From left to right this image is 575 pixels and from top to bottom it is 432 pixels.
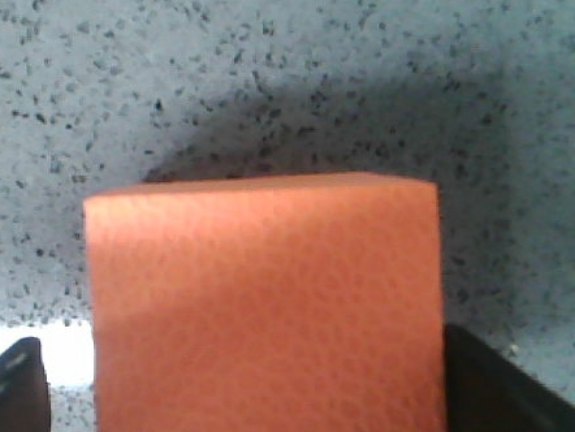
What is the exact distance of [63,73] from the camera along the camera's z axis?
0.160 m

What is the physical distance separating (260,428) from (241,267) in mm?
28

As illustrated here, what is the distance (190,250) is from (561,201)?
11.3cm

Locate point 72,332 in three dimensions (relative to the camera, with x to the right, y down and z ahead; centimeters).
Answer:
(-5.7, 3.1, 16.7)

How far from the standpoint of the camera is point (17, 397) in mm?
96

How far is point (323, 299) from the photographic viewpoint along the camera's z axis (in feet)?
0.359

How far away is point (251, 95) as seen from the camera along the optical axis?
0.544 feet

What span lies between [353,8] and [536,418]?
114 mm

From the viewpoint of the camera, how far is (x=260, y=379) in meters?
0.109

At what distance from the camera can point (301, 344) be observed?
0.360ft

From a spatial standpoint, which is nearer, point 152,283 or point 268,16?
point 152,283

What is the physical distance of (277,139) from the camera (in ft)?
0.550

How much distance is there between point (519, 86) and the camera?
0.567 feet

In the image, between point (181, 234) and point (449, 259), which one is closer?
point (181, 234)

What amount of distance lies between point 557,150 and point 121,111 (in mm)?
115

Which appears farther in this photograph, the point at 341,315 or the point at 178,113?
the point at 178,113

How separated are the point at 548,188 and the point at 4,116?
0.470 feet

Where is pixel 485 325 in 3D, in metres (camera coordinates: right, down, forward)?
(0.053, 0.029, 0.178)

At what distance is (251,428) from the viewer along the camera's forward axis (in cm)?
11.0

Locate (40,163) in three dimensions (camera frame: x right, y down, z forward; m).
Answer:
(-0.064, -0.014, 0.162)
